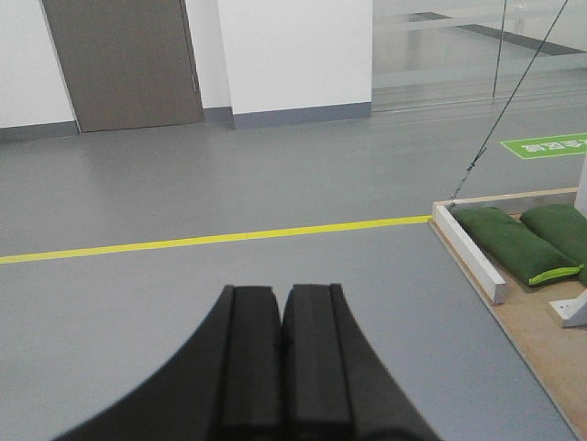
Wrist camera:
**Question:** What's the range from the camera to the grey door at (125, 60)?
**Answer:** Depth: 311.4 cm.

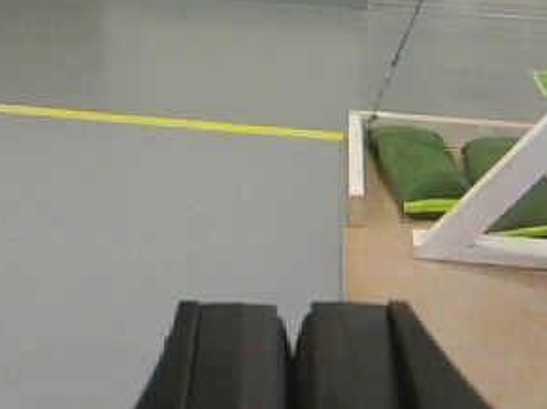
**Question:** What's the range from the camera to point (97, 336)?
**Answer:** Depth: 169.6 cm.

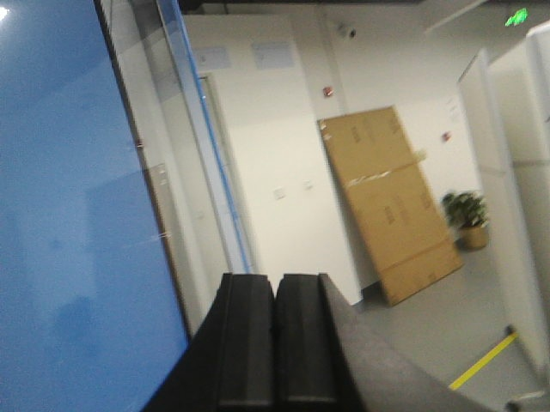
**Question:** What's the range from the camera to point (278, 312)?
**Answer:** Depth: 9.7 cm.

